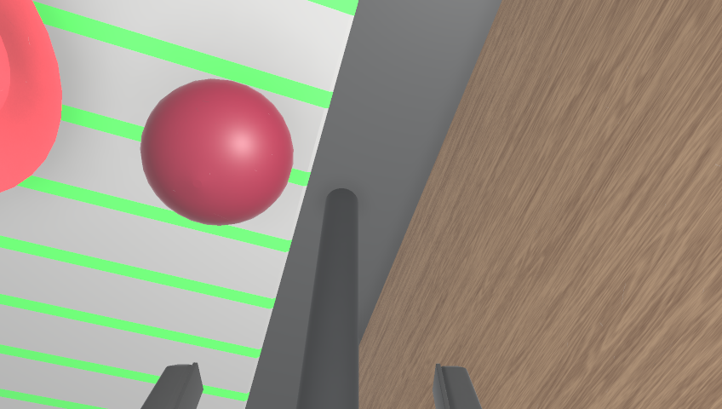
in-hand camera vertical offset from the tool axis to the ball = Up: 1.4 in.
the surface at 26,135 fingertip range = 7.9 in.
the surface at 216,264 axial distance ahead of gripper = 5.5 in.
